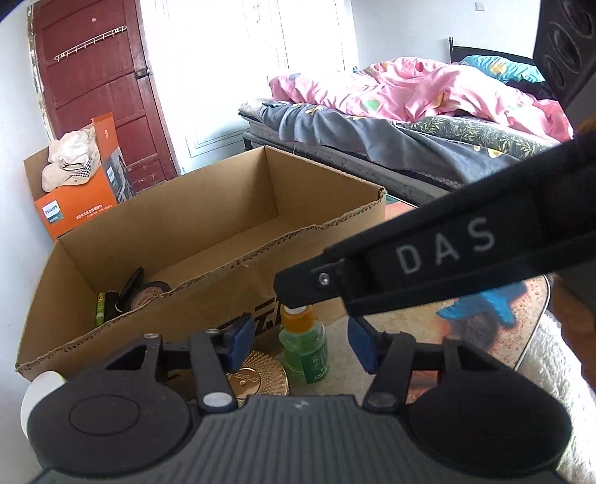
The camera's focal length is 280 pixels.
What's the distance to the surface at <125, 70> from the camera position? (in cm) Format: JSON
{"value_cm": 128.7}

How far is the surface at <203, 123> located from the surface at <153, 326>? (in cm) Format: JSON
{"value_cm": 204.6}

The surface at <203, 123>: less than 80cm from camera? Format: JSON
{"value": false}

